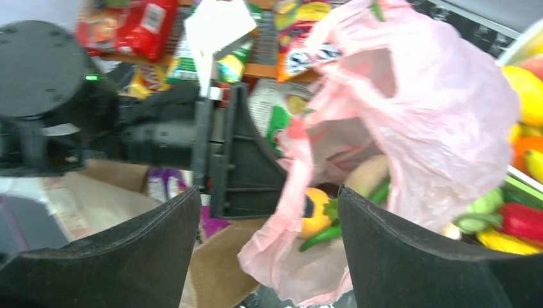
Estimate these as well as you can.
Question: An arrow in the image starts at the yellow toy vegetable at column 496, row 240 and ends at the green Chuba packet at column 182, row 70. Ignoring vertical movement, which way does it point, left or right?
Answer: left

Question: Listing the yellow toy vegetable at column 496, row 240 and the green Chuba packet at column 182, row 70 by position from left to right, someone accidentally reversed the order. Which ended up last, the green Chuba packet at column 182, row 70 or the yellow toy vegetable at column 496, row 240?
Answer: the green Chuba packet

